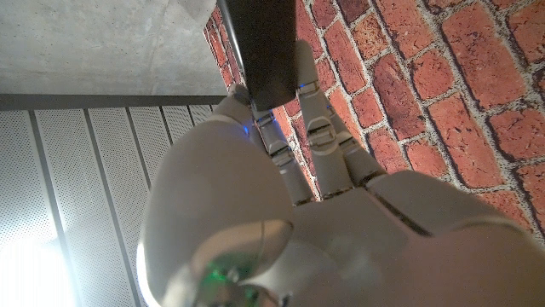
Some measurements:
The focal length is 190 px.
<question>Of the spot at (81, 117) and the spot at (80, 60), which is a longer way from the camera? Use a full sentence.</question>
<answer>Out of the spot at (81, 117) and the spot at (80, 60), the one further from the camera is the spot at (81, 117).</answer>
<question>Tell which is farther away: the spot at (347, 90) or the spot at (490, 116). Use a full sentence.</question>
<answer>In this photo, of the spot at (347, 90) and the spot at (490, 116), the more distant one is the spot at (347, 90).</answer>
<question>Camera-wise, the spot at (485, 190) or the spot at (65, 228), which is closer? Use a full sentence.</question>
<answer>For the spot at (485, 190) versus the spot at (65, 228), closer to the camera is the spot at (485, 190).</answer>
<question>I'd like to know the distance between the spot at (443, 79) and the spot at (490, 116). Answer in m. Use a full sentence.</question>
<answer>The spot at (490, 116) lies at a distance from the spot at (443, 79) of about 0.102 m.</answer>
